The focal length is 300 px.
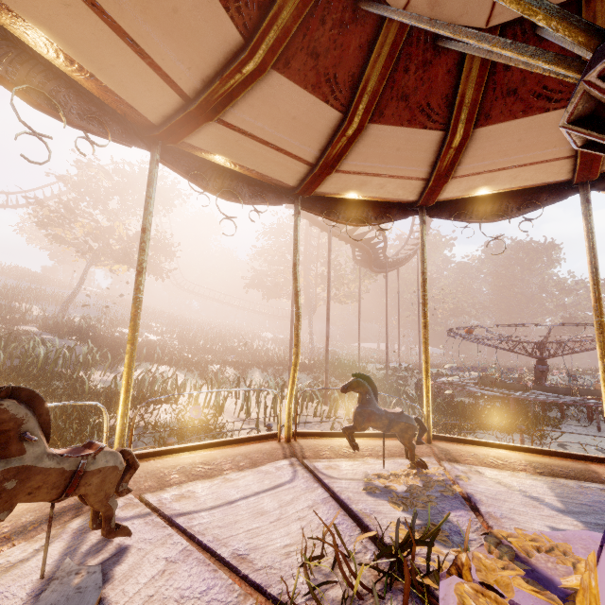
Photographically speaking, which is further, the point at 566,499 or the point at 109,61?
the point at 566,499

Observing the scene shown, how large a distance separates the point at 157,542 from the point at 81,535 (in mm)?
515

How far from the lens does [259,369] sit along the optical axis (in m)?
22.0

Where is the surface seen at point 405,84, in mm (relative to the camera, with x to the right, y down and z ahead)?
(936, -1988, 2760)

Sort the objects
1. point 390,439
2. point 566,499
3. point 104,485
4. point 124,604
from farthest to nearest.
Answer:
point 390,439, point 566,499, point 104,485, point 124,604

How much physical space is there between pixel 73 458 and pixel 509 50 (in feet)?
9.75

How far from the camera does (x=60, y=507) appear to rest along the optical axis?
2242mm

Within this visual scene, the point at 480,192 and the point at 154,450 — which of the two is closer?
the point at 154,450

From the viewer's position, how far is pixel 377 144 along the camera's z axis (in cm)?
324

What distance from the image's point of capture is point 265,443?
383 cm

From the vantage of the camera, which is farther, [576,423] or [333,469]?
[576,423]

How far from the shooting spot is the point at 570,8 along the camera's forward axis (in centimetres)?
229

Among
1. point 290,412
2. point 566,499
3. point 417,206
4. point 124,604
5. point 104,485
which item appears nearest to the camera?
point 124,604

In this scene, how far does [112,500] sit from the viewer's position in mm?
1890

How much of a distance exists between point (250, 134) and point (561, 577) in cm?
368

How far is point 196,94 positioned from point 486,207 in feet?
13.4

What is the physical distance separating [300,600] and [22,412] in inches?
68.2

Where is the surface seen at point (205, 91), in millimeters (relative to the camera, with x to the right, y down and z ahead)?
(-822, -1792, 2566)

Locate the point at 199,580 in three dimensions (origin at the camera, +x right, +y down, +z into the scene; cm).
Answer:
(-56, 153, 166)

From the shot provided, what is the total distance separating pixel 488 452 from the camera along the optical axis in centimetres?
381

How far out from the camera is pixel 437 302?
7881 cm

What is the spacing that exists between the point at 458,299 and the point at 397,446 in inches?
3267

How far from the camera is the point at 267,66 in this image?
93.7 inches
